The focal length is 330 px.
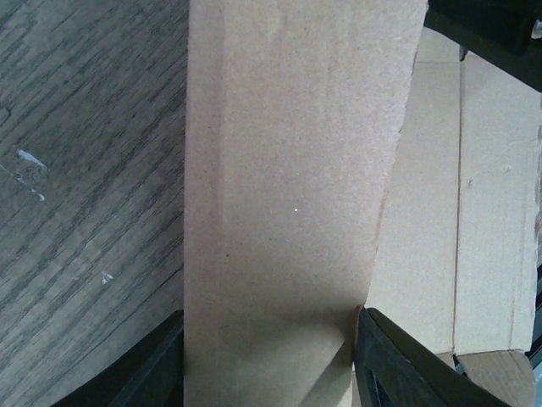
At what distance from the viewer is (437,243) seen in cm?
18.6

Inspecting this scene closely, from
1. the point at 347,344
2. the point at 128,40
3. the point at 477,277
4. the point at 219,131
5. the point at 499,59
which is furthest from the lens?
the point at 477,277

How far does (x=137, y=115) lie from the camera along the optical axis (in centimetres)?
15.1

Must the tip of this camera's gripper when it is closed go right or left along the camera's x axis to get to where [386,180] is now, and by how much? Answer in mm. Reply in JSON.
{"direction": "right", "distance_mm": 25}

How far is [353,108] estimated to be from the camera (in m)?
0.07

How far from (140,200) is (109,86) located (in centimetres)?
5.3

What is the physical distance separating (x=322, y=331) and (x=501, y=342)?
185 mm

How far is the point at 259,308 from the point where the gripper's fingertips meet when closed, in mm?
25

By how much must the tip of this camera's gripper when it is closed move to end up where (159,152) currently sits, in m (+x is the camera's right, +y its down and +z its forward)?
(-0.055, -0.060, 0.061)

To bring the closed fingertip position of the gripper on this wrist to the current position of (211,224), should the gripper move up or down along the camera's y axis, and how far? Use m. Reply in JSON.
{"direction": "up", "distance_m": 0.031}

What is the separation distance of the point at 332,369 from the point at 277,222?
44 mm

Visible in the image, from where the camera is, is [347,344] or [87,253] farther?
[87,253]

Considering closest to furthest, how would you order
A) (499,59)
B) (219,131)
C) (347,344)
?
(219,131) < (347,344) < (499,59)

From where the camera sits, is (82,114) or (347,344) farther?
(82,114)

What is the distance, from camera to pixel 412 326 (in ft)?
0.64

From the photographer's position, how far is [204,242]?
0.07m

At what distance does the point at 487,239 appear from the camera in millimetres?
193

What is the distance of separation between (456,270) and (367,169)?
0.15 m

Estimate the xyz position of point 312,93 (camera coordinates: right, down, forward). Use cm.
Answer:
(0.7, -2.2, 6.4)

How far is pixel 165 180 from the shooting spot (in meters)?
0.16

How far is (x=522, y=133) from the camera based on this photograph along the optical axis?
19.3cm

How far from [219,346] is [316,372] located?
0.03 meters

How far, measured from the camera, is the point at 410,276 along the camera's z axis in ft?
0.61

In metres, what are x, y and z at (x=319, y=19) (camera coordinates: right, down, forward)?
(0.008, -0.034, 0.060)

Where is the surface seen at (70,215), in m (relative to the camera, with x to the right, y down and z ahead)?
(-0.095, 0.004, 0.153)
